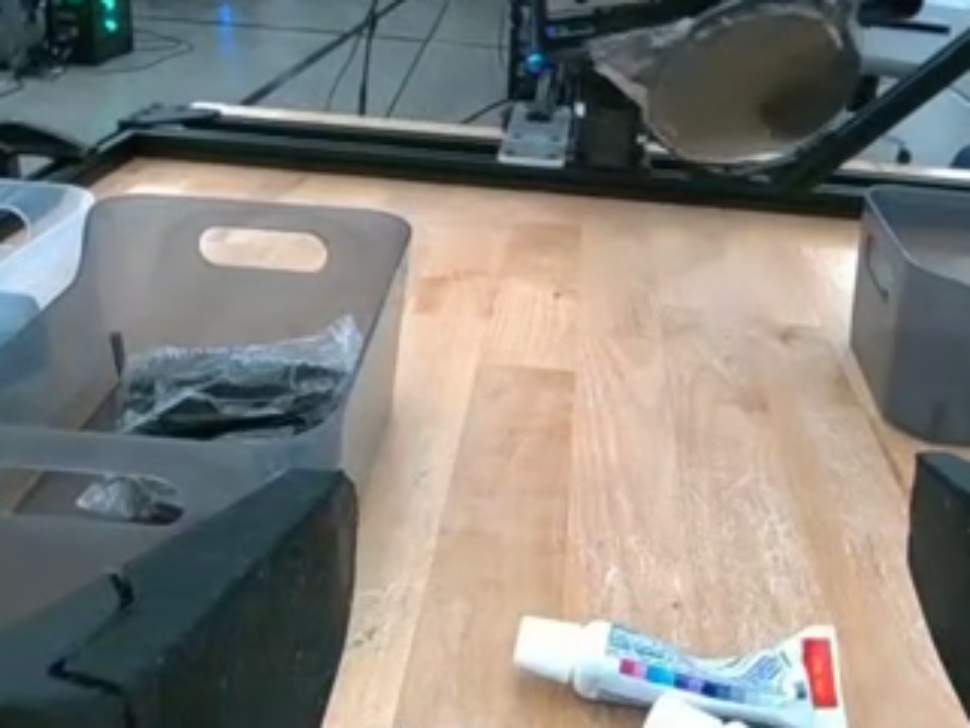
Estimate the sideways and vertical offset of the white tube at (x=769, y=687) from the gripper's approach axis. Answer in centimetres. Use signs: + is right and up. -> +5.8, -15.1
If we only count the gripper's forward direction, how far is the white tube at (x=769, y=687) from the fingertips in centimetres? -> 14.3
